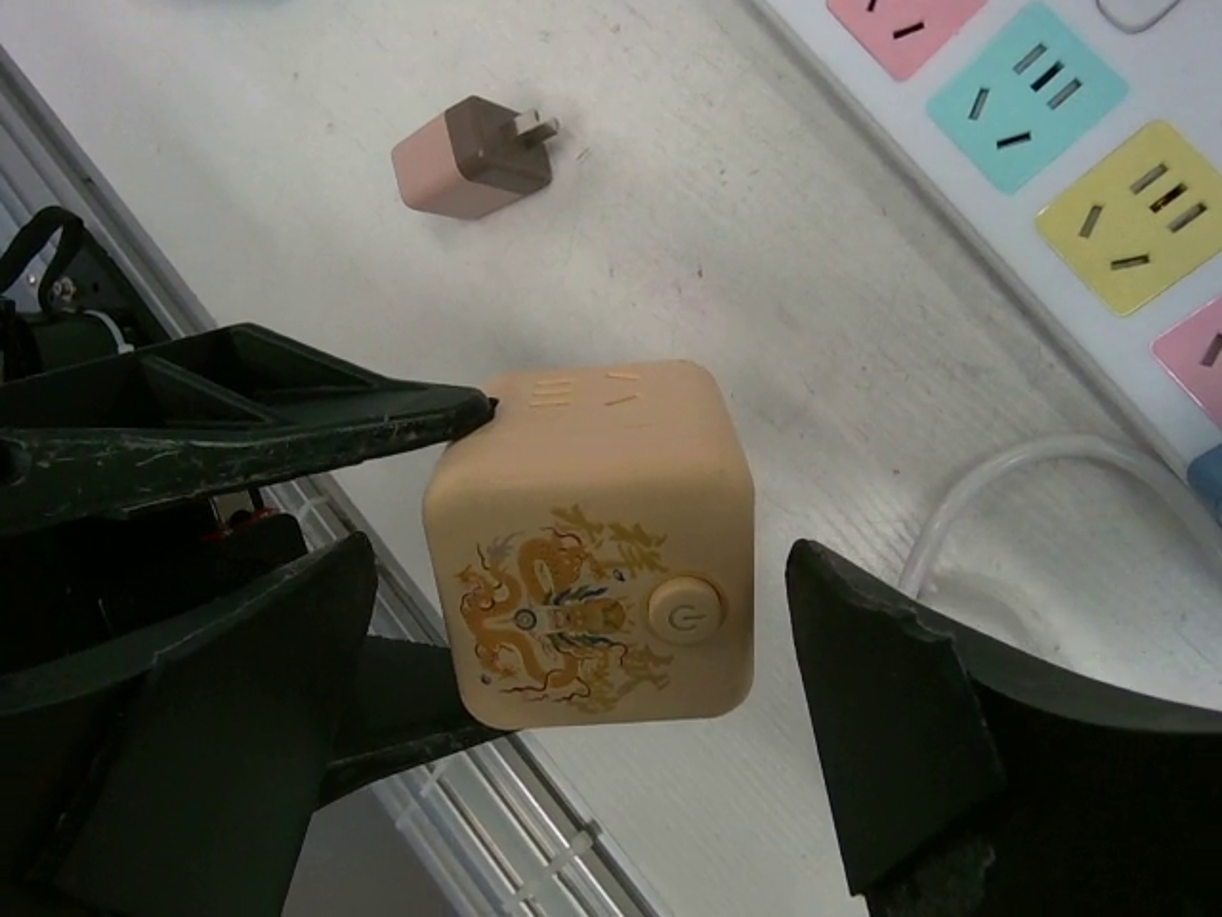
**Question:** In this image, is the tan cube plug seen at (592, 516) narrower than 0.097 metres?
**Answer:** yes

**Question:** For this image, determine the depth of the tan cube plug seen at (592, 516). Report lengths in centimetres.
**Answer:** about 12.3 centimetres

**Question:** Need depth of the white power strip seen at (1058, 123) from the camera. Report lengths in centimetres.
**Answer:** about 18.4 centimetres

